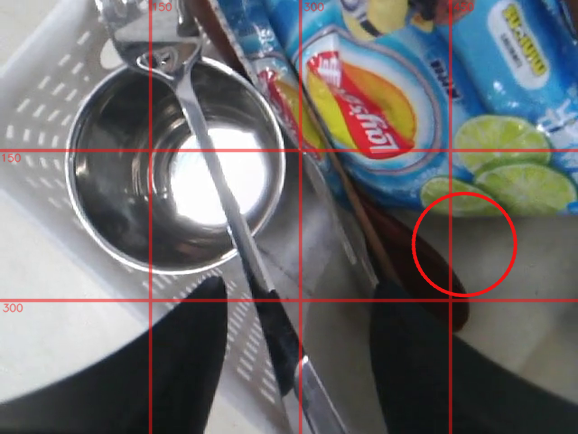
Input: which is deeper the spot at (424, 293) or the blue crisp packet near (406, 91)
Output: spot at (424, 293)
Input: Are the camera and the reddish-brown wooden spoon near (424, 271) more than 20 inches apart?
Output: no
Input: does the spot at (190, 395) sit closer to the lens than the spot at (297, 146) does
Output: yes
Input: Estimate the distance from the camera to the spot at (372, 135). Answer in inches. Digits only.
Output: 5.8
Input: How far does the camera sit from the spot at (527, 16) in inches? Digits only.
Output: 3.8
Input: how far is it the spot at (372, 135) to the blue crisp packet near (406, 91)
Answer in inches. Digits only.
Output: 1.0
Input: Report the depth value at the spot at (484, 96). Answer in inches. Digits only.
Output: 4.4
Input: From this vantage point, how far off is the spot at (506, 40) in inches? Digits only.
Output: 4.0
